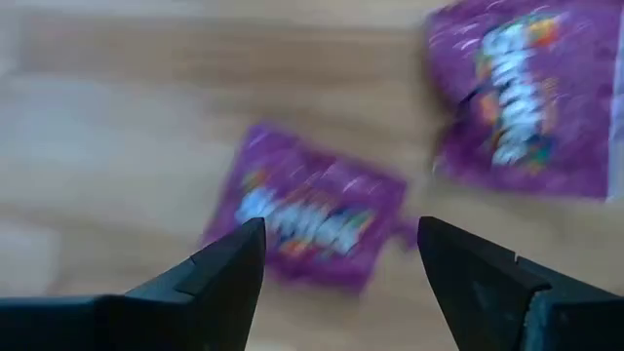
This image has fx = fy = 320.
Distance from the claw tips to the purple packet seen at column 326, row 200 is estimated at 4 cm.
